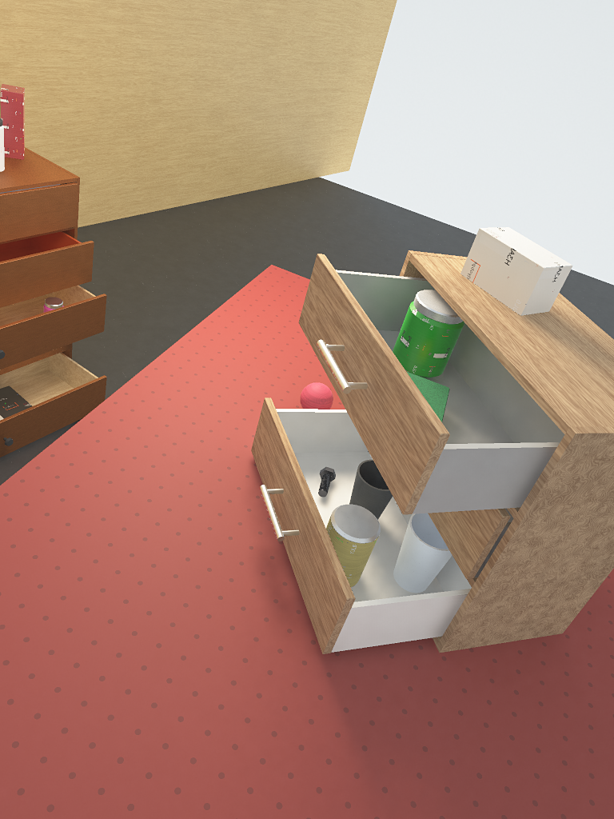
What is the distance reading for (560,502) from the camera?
2.597ft

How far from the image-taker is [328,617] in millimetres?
866

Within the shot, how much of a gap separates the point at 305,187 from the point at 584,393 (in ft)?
16.00

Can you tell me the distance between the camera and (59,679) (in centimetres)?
78.4

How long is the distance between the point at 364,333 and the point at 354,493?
329mm

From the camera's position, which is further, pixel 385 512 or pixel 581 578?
pixel 385 512

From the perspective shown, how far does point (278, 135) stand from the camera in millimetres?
4870

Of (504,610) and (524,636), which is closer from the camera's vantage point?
(504,610)

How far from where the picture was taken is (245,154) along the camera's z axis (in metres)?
4.66

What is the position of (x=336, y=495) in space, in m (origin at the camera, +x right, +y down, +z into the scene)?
(0.050, 0.148, 1.140)

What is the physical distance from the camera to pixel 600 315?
4.67 m

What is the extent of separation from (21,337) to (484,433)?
1.62 metres

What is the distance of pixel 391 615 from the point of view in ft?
2.88

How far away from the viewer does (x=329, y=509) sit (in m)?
1.11

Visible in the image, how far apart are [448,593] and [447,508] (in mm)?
193

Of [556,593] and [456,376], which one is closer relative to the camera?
[556,593]

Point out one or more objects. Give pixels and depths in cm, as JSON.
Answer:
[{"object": "can", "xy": [353, 538], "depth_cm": 91.4}, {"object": "ball", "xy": [316, 397], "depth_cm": 129.2}]

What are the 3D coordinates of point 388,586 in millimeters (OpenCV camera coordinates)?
(123, 269, 1005)
